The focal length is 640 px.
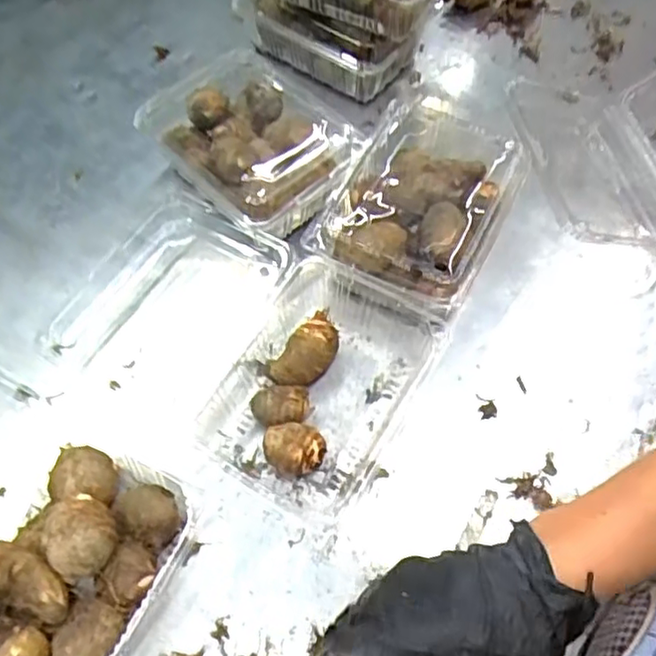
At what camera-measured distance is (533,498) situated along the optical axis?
451mm

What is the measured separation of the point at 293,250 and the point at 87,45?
0.40 meters

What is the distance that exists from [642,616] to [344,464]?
8.21 inches

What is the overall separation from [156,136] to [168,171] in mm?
42

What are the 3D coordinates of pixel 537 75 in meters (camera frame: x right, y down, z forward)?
(0.206, -0.247, 0.626)

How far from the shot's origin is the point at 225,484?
458 millimetres

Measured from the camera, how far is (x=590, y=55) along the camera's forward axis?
2.181 feet

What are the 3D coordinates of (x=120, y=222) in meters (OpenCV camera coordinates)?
(-0.189, -0.096, 0.582)

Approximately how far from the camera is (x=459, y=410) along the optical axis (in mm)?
486

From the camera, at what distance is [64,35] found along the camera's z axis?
0.71 m

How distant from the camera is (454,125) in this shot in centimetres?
53.6

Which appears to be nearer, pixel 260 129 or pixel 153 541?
pixel 153 541

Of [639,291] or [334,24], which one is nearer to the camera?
[639,291]

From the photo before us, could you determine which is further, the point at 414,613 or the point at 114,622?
the point at 114,622

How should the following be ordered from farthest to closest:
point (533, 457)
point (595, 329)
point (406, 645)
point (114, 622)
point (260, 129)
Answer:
1. point (260, 129)
2. point (595, 329)
3. point (533, 457)
4. point (114, 622)
5. point (406, 645)

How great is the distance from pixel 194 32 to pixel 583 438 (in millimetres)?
582

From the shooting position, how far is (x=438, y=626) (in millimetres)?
291

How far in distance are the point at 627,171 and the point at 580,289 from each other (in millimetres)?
128

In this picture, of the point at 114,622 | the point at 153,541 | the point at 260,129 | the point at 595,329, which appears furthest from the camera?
the point at 260,129

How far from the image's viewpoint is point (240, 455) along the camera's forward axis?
47.1 cm

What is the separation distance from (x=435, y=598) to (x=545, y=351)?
10.34 inches

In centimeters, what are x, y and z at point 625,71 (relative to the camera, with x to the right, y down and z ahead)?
(30.8, -26.6, 66.2)

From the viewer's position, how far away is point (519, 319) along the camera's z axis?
53.2 centimetres
